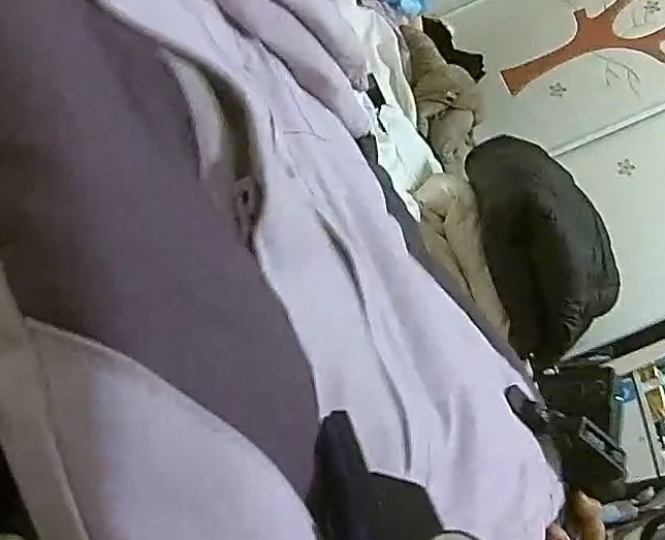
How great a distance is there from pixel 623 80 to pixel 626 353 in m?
0.82

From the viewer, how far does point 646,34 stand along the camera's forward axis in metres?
1.74

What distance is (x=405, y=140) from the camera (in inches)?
42.48

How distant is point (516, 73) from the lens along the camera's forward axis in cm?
193.1

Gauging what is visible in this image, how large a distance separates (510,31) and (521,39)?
54mm

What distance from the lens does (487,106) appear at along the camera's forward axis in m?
1.96

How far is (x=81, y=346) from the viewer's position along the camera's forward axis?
8.7 cm

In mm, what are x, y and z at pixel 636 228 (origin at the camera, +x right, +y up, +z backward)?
(865, 113, -1645)

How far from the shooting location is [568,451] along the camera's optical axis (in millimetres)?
533

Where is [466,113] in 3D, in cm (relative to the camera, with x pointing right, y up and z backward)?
(29.5, 33.4, -132.4)

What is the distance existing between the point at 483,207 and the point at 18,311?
32.20 inches

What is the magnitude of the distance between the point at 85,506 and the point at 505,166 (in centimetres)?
88.3

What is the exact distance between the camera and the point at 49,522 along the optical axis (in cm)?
7.5

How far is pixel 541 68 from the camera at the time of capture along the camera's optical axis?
188.9cm

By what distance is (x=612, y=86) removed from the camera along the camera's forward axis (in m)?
1.76

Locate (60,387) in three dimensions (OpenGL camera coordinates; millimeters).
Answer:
(-38, -17, -83)
